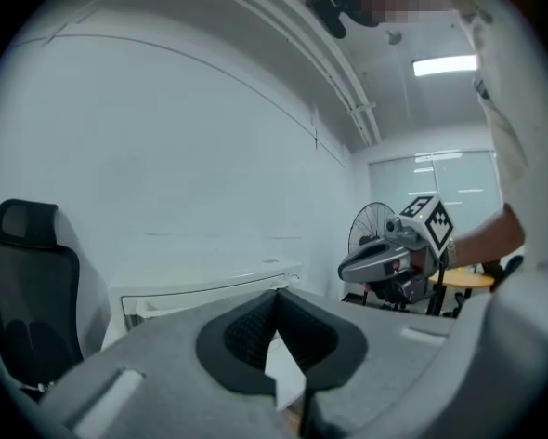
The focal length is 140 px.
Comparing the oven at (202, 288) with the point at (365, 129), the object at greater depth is the point at (365, 129).
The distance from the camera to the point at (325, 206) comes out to 147 cm.
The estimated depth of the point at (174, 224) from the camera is 55 cm.
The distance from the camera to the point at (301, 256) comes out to 116 cm.
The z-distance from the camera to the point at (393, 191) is 179 cm.
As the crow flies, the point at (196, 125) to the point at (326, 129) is 171 cm.
